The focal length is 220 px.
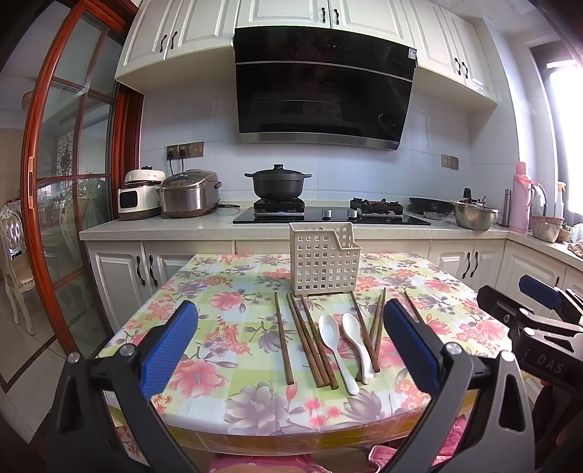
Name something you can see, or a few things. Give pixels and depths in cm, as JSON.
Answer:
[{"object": "chopstick bunches", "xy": [312, 346], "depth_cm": 31.8}]

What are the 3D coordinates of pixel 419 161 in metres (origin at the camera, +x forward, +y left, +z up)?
(1.248, -0.856, 0.518)

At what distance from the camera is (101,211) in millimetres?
1097

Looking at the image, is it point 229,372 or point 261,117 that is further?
point 261,117

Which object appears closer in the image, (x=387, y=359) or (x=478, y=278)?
(x=387, y=359)

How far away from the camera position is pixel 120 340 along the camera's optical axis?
0.924 feet

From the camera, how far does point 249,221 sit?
31.43 inches

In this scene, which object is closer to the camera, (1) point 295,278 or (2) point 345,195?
(1) point 295,278

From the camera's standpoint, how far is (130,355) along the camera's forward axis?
0.060 m

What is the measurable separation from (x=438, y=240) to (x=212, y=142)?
128.1 centimetres

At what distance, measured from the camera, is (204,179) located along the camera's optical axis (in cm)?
93.8

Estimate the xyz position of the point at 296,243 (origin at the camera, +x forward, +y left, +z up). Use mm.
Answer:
(443, -12, -9)

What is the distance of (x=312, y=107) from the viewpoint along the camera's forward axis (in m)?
0.989

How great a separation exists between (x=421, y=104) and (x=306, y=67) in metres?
0.879

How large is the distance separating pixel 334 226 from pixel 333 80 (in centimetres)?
82.9

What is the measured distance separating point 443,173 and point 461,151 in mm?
278

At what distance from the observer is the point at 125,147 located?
3.598 feet

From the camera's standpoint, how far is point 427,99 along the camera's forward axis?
3.690ft
